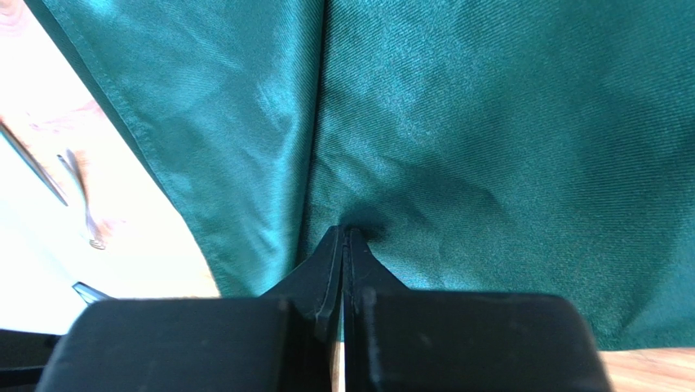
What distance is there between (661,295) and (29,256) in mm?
901

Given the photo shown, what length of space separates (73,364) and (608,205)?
0.376ft

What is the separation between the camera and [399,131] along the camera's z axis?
0.364 ft

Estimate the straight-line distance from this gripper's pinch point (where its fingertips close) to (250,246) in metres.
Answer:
0.056

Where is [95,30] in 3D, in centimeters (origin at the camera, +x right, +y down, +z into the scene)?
(-11.0, -7.2, 15.5)

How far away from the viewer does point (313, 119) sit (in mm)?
127

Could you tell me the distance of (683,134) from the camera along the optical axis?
78 millimetres

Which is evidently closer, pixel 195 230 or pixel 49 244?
pixel 195 230

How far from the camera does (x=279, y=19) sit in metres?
0.109

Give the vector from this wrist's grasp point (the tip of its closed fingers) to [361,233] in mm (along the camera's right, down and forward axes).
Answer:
(8, -2, -7)

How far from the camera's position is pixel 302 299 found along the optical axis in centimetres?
7.6

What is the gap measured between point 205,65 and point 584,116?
12.9 centimetres

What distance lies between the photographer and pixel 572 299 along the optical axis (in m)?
0.112

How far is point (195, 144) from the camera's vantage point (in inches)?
6.39

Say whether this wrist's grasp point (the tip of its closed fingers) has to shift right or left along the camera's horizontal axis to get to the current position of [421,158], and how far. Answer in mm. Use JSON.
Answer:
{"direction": "right", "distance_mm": 26}

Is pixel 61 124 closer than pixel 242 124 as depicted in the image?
No

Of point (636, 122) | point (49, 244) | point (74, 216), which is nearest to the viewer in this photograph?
point (636, 122)

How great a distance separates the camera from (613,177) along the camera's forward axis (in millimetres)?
90

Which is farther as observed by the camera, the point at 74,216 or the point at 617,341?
the point at 74,216

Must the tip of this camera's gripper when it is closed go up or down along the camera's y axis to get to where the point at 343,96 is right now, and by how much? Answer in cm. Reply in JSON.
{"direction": "up", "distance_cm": 5.0}

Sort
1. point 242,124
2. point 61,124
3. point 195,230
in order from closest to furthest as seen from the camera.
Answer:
point 242,124, point 195,230, point 61,124

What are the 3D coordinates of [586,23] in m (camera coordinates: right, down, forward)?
(0.053, -0.037, 0.076)

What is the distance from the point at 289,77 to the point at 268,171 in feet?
0.143

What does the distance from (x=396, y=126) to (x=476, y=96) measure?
0.026m

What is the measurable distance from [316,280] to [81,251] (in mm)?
548

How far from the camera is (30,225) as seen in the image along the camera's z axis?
606 millimetres

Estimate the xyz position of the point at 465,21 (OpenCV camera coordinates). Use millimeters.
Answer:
(30, -43, 87)
